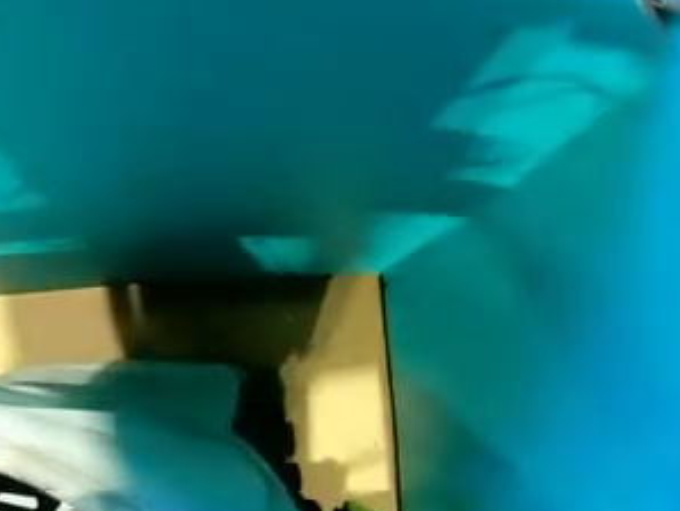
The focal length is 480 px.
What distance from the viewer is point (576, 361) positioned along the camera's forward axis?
0.072m

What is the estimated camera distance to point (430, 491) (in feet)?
0.430

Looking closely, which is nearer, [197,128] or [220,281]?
[197,128]

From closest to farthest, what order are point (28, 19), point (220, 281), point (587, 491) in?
point (28, 19) → point (587, 491) → point (220, 281)

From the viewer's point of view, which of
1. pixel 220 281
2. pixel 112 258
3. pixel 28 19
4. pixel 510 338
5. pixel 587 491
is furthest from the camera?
pixel 220 281

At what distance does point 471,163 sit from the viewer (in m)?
0.086

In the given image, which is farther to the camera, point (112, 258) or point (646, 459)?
point (112, 258)

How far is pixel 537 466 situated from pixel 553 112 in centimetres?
6.3

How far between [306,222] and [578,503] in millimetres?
83

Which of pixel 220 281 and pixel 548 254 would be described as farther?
pixel 220 281

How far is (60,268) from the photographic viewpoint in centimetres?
12.1

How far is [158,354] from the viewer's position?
0.490 ft

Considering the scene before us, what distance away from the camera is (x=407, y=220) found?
0.116m

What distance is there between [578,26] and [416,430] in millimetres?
125

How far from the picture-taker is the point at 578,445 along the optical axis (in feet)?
0.230

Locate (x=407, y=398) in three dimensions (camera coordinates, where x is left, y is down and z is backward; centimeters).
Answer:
(-2.2, 4.5, -15.0)

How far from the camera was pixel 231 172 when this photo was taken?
8.2cm

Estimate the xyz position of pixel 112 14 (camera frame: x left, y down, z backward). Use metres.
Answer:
(0.022, -0.026, -0.041)

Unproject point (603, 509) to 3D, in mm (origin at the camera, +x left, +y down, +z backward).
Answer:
(-44, 39, -61)

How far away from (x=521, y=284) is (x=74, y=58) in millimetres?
82

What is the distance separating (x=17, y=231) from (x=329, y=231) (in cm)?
7.5

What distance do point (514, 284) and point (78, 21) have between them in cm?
8.4

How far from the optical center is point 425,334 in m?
0.135
